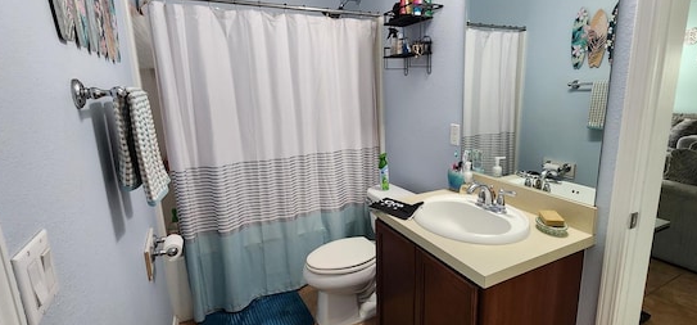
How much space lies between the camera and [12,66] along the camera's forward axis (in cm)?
56

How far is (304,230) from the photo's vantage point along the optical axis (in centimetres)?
240

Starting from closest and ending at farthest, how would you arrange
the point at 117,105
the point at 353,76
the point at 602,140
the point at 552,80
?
the point at 117,105 → the point at 602,140 → the point at 552,80 → the point at 353,76

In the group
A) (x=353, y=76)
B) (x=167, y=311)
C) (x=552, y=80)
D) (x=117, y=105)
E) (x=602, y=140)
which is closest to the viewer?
(x=117, y=105)

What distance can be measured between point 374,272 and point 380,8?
168 centimetres

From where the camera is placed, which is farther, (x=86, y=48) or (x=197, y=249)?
(x=197, y=249)

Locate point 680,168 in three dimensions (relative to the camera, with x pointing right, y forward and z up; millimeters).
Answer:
(2419, 2354, -47)

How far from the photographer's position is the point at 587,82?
1.22 meters

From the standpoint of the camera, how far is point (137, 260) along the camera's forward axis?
1281 millimetres

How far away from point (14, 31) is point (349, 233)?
7.29 ft

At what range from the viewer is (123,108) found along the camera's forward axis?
0.97 m

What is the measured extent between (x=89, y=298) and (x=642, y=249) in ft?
5.29

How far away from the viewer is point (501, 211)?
4.63 ft

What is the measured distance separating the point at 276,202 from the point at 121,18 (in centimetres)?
125

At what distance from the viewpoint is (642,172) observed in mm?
1042

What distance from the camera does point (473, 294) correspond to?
109 cm

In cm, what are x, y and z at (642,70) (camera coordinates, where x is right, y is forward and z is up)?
(89, 98, 28)

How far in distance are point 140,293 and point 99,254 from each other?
49 cm

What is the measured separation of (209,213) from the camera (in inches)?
83.6

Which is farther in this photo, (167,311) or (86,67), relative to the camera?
(167,311)

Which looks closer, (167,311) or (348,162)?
(167,311)

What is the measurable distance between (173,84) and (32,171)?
1.44 meters

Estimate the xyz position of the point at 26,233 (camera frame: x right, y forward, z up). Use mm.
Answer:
(-470, 545, -103)
